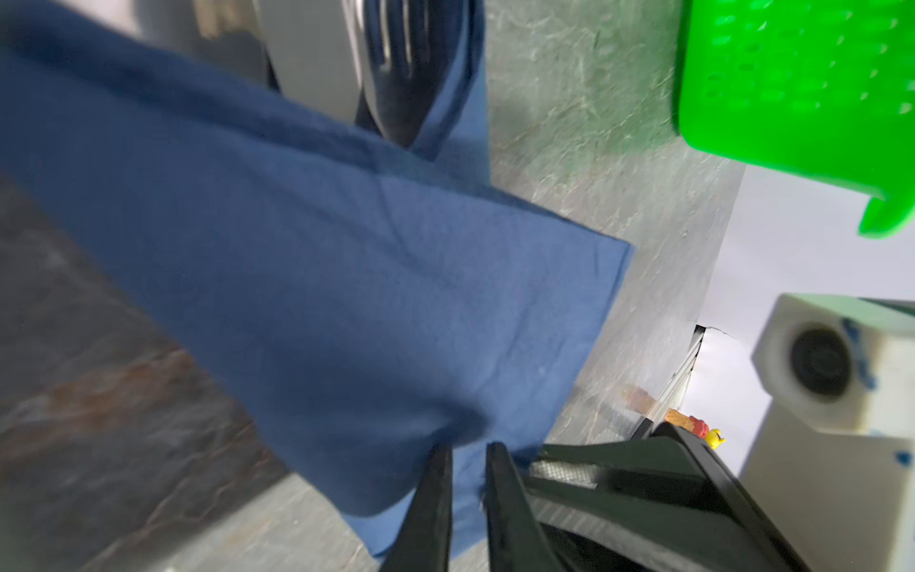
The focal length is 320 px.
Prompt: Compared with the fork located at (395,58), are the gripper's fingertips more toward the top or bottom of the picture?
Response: Bottom.

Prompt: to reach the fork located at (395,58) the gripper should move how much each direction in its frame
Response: Left: 1.4 cm, up: 9.7 cm and forward: 2.5 cm.

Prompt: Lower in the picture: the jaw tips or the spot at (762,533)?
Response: The spot at (762,533).

